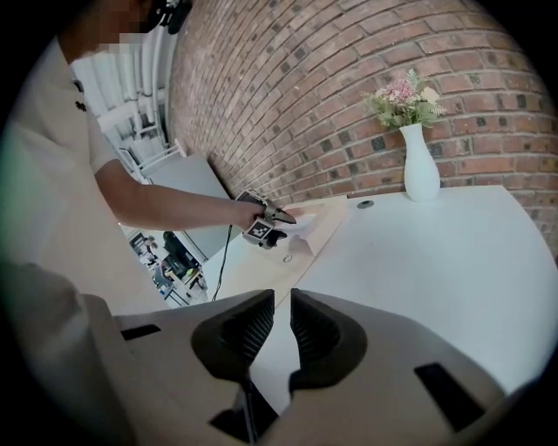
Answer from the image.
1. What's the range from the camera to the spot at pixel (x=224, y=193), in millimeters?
1244 mm
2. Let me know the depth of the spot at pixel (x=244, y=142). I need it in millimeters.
763 mm
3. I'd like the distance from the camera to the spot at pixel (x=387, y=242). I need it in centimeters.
25.6 cm
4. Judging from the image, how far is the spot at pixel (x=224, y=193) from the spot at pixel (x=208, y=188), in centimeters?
16.1 cm
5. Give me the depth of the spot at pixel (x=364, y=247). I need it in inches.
11.2 in
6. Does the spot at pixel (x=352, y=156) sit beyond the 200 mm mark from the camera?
yes
